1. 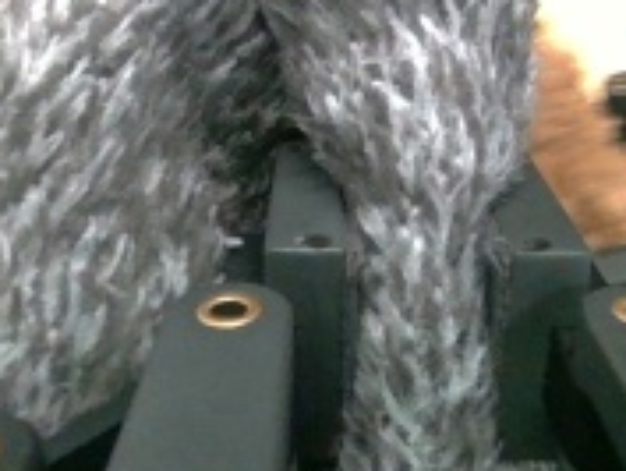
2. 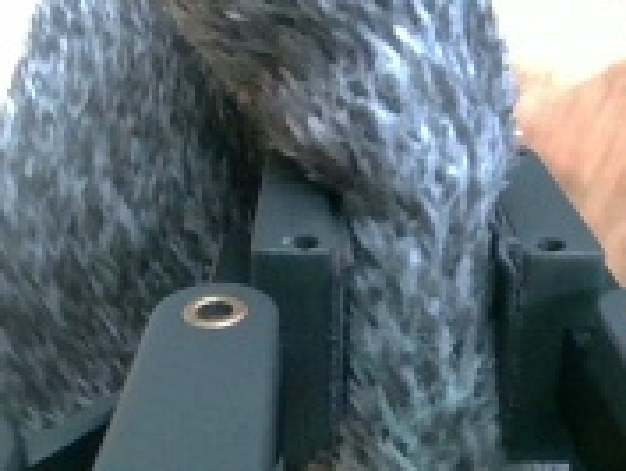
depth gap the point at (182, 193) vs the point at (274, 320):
4.6 cm
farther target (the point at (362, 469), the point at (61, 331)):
the point at (61, 331)
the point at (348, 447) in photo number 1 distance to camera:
8.7 cm
